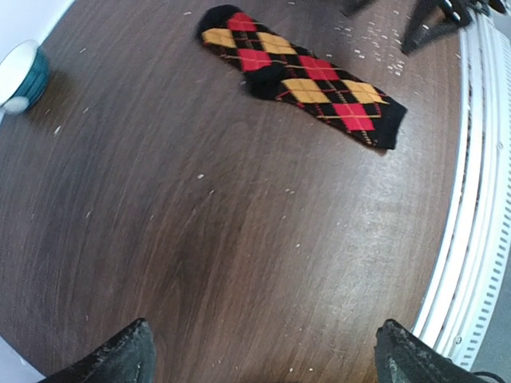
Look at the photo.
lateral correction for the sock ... right 4cm
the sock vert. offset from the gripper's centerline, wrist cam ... up 10cm
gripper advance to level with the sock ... 26cm
